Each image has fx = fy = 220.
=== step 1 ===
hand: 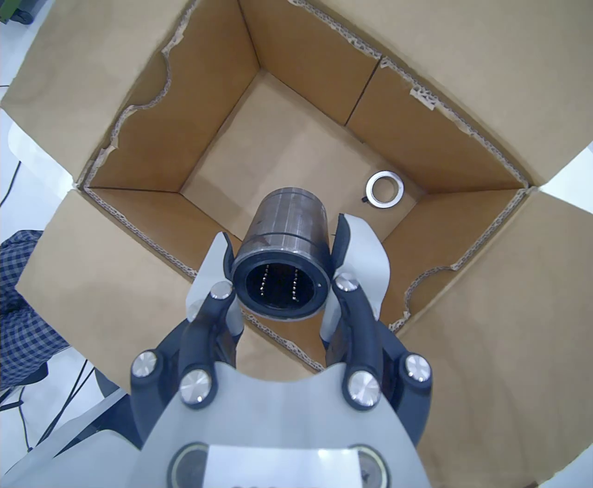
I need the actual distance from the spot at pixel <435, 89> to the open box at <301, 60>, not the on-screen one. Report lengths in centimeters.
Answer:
roughly 14.0 centimeters
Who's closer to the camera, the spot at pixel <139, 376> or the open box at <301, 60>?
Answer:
the spot at pixel <139, 376>
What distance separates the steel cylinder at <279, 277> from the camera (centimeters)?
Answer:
roughly 11.5 centimeters
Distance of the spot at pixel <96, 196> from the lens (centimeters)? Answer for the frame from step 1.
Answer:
roughly 19.0 centimeters
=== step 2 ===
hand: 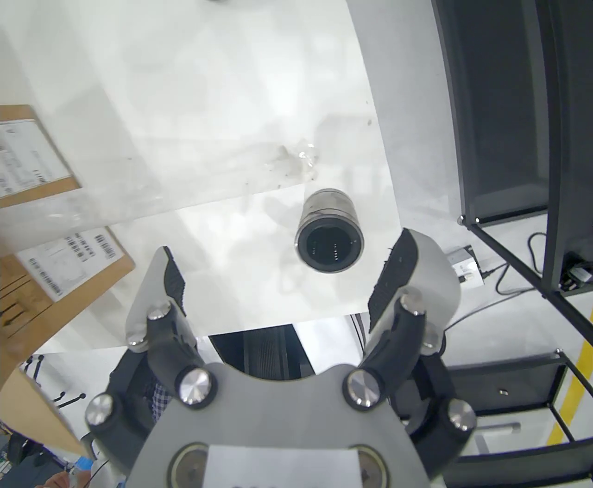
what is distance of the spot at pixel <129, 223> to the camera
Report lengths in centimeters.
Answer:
roughly 28.0 centimeters
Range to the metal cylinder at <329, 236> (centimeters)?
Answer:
roughly 16.7 centimeters
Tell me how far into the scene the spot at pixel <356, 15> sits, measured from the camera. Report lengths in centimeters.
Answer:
roughly 58.6 centimeters
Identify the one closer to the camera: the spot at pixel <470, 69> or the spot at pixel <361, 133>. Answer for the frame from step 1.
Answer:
the spot at pixel <470, 69>
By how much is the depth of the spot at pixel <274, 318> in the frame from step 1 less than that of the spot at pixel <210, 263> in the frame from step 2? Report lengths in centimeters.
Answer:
17.3 centimeters
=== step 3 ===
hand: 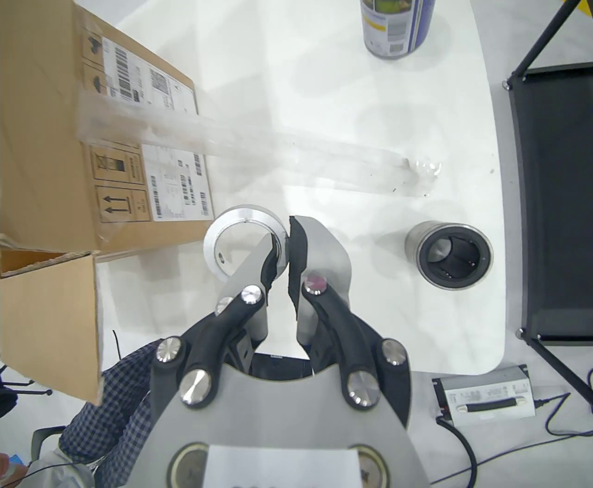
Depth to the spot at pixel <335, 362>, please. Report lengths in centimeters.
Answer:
roughly 6.7 centimeters
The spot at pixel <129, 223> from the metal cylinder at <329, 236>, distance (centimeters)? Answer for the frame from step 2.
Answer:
roughly 26.2 centimeters
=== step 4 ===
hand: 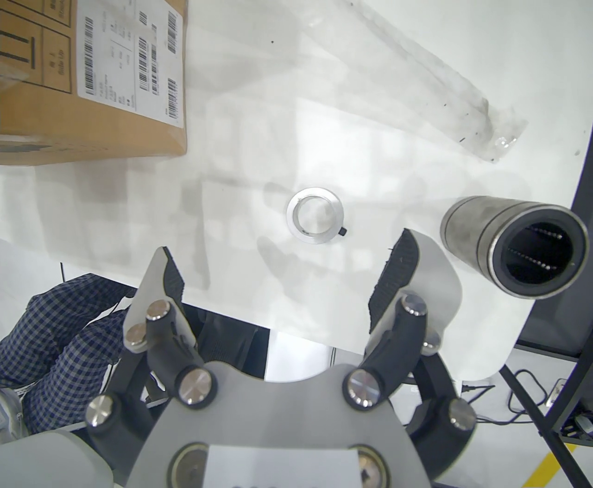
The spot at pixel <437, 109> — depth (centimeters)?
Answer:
roughly 15.1 centimeters
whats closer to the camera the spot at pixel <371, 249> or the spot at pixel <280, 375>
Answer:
the spot at pixel <371, 249>
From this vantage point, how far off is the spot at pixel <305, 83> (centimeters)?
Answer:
roughly 17.8 centimeters
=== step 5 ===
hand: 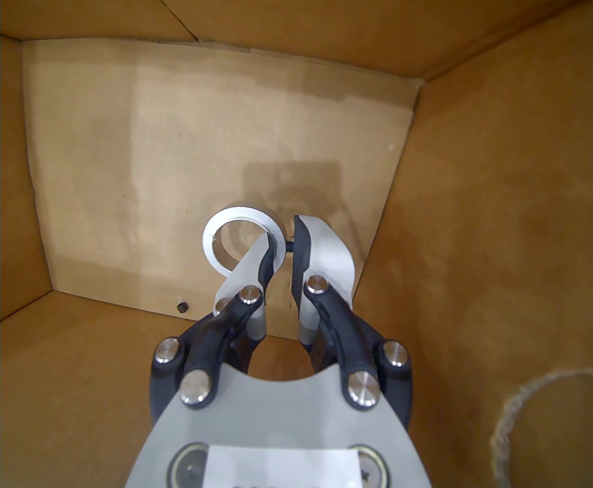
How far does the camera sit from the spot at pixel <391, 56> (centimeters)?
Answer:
roughly 11.0 centimeters
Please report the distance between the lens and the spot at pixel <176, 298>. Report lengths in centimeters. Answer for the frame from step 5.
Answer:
roughly 19.9 centimeters
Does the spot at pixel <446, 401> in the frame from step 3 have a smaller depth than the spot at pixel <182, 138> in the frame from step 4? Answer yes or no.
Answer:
no
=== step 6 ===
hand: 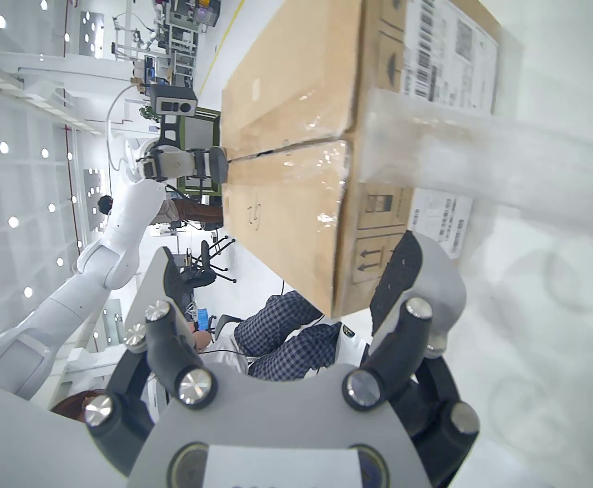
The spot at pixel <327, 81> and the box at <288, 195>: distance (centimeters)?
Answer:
roughly 8.8 centimeters
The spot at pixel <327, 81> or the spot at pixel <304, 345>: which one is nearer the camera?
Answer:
the spot at pixel <327, 81>
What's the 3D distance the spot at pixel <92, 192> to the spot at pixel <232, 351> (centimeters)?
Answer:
roughly 714.9 centimeters
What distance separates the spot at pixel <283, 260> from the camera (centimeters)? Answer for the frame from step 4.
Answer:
roughly 21.9 centimeters
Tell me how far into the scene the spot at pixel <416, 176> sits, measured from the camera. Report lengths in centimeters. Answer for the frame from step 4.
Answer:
roughly 16.9 centimeters
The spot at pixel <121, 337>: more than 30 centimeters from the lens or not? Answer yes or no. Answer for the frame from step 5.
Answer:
no
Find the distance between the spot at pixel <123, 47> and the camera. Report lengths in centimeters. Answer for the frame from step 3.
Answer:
roughly 20.9 centimeters
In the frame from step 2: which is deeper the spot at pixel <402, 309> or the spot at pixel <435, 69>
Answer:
the spot at pixel <435, 69>
